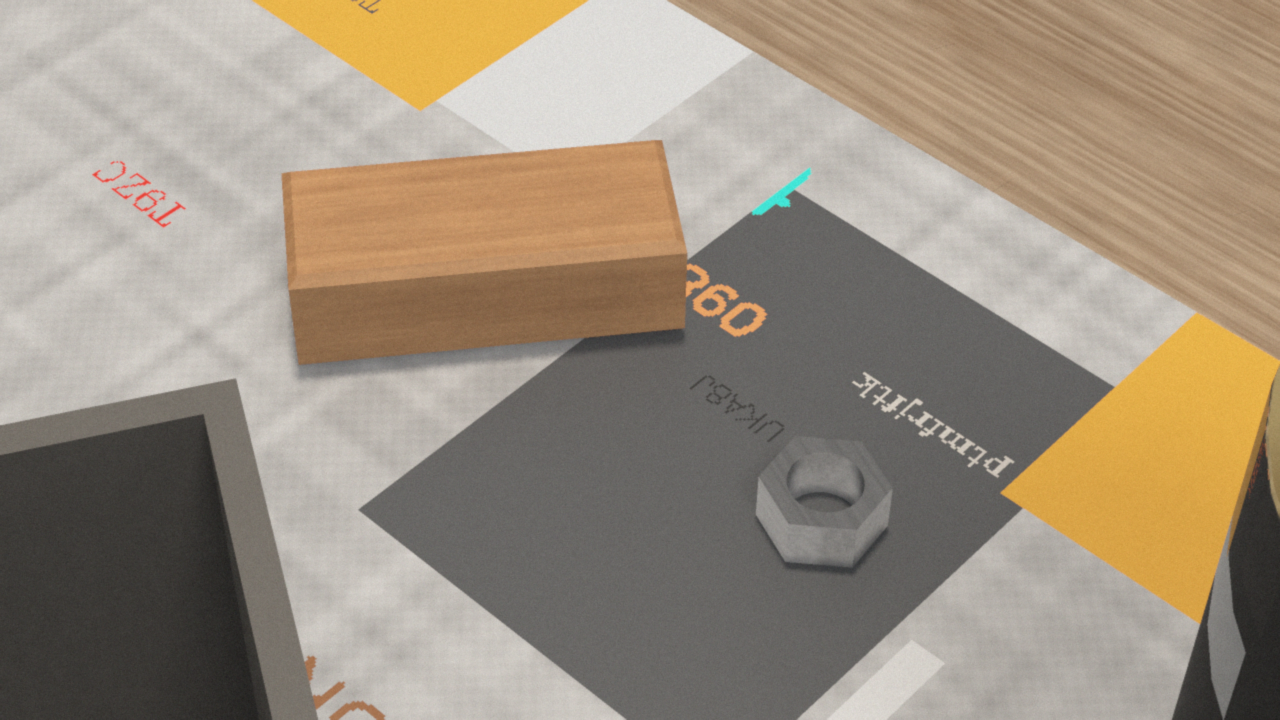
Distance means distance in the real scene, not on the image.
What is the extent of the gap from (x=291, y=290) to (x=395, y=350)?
0.020 meters

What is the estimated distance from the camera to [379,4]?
16.40 inches

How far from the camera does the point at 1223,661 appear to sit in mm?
222

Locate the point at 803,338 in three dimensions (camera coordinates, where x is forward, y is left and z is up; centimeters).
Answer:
(36.3, -2.5, 0.3)

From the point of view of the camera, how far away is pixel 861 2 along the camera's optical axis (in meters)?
1.914

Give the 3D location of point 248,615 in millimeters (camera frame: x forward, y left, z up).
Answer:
(235, 38, -25)

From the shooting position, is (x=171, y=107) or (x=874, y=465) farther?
(x=171, y=107)

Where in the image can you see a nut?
(827, 475)

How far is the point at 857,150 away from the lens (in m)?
0.392

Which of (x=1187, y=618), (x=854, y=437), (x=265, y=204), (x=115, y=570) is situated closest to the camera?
(x=115, y=570)

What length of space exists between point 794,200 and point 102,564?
0.154 m

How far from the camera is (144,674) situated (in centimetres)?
27.9

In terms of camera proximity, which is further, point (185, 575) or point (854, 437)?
point (854, 437)

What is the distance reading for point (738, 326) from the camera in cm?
36.5

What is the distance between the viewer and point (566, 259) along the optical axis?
0.349 metres

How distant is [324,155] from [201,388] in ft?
0.464

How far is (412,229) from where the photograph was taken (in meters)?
0.352
